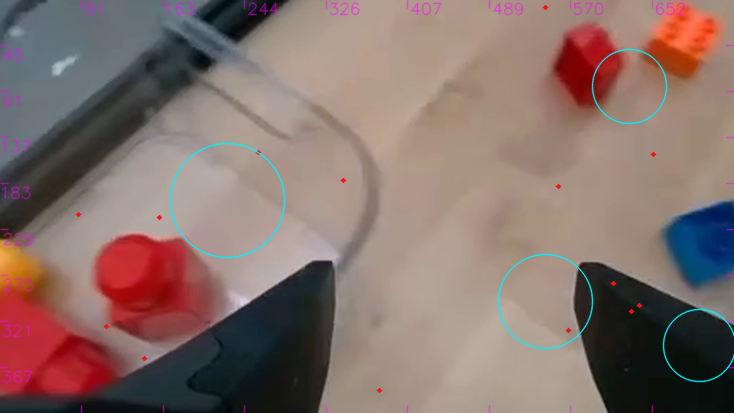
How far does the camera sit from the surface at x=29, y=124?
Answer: 28.5cm.
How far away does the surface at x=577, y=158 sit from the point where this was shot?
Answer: 29.1cm.
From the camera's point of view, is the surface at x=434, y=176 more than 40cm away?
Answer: No.
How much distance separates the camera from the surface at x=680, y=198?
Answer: 27.9cm.
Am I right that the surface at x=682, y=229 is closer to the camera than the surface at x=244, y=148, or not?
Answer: Yes.
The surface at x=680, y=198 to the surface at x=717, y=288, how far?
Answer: 4.9cm.
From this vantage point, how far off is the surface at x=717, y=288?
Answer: 26.0cm.
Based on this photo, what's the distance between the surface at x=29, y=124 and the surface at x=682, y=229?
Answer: 32.6cm.
